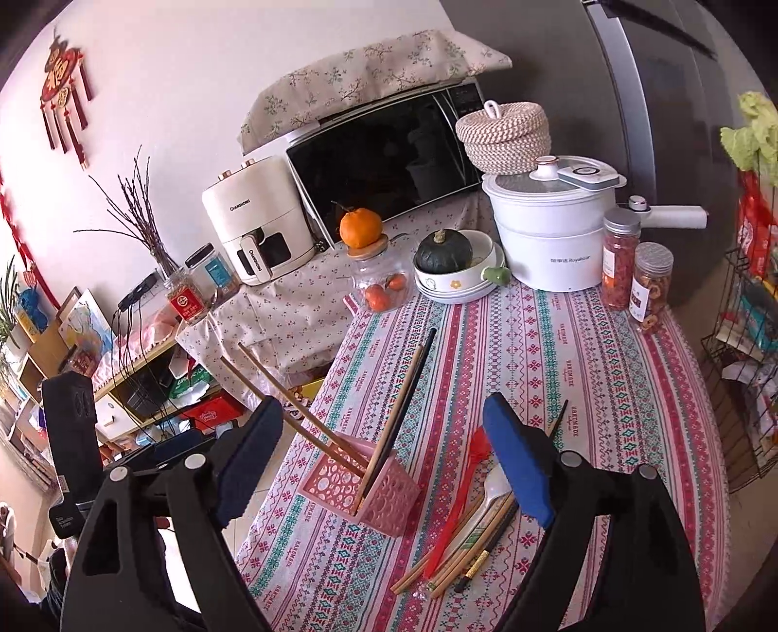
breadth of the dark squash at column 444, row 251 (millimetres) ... 96
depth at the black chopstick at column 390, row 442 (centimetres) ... 23.4
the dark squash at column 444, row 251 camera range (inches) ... 18.9
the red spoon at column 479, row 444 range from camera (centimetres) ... 30.5
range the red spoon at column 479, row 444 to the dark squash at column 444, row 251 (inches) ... 12.2
